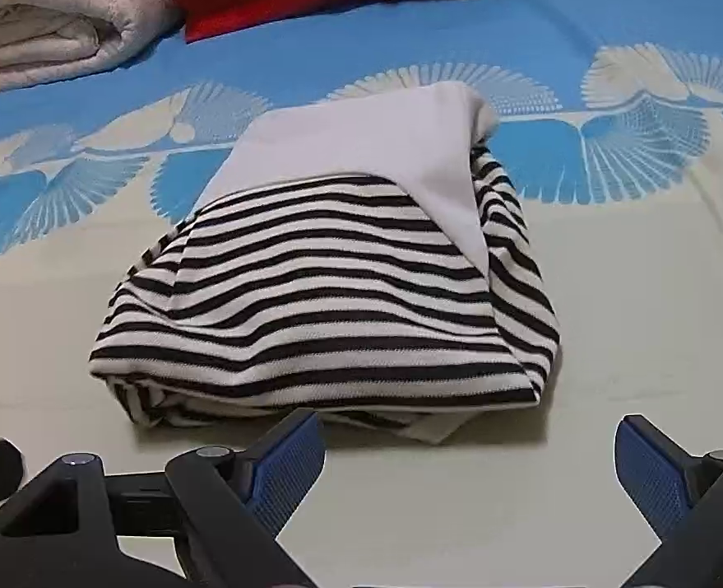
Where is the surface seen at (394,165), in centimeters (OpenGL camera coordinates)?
(2.0, 8.1, -38.4)

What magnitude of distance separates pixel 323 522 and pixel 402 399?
77 millimetres

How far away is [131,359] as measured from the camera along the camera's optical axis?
0.329 m

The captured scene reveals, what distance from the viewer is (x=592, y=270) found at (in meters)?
0.393

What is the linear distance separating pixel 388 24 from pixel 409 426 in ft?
2.310

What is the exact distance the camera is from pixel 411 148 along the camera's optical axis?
394 mm

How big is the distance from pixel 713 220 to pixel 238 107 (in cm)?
54.2

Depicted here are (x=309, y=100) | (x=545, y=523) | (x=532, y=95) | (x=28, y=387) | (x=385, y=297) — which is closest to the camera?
(x=545, y=523)

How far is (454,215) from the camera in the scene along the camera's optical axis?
36.5 cm

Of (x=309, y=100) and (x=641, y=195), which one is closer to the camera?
(x=641, y=195)

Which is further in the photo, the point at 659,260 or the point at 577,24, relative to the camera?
the point at 577,24

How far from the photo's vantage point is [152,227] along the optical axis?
0.549 metres

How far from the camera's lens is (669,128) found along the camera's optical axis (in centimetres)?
51.4

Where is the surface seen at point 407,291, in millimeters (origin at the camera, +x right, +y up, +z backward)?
(25, 2, -336)

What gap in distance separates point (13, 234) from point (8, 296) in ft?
0.389

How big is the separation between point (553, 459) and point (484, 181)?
19.1 cm

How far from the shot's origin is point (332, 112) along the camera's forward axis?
452 mm

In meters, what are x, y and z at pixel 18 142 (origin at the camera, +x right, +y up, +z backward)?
(-0.523, 0.215, -0.802)

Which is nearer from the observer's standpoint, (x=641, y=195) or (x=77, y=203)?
(x=641, y=195)

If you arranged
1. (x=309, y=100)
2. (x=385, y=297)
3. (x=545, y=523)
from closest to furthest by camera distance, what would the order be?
(x=545, y=523) → (x=385, y=297) → (x=309, y=100)

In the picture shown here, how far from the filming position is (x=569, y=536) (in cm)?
26.6

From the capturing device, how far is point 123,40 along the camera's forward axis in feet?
3.032

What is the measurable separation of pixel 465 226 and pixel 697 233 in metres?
0.186
